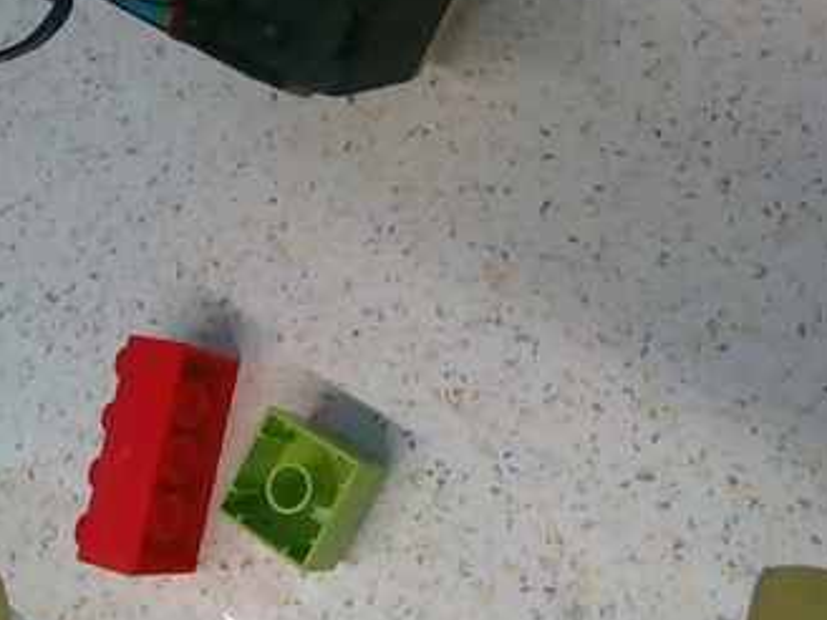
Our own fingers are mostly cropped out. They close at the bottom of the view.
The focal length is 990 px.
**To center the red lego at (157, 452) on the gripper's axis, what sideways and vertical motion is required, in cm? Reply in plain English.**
You'd move 6cm left and 9cm down.

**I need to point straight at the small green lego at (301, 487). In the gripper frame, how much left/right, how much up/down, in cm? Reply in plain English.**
Go 2cm left and 10cm down.

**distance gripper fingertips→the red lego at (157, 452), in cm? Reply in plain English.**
Roughly 18cm.

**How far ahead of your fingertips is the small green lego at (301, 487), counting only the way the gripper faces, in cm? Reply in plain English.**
It's 14cm.

